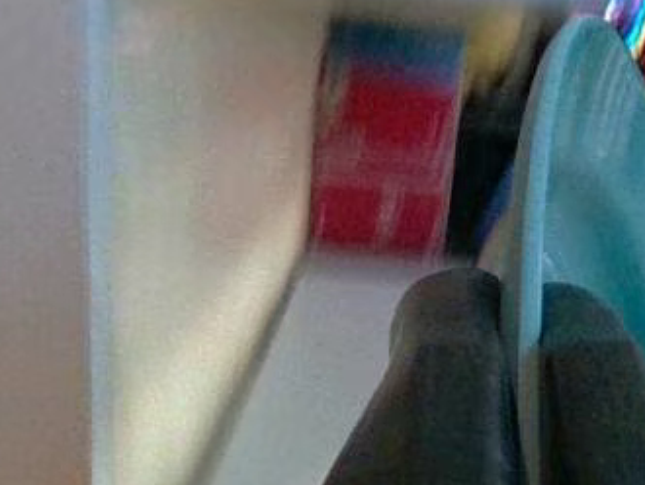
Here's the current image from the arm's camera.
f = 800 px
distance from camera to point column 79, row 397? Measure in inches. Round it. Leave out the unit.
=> 13
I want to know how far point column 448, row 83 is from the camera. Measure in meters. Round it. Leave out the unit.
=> 0.86
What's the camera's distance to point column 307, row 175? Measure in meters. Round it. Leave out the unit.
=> 0.85
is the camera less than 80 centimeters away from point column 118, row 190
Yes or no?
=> Yes
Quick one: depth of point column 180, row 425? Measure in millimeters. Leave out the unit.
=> 440
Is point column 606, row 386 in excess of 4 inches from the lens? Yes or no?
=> No
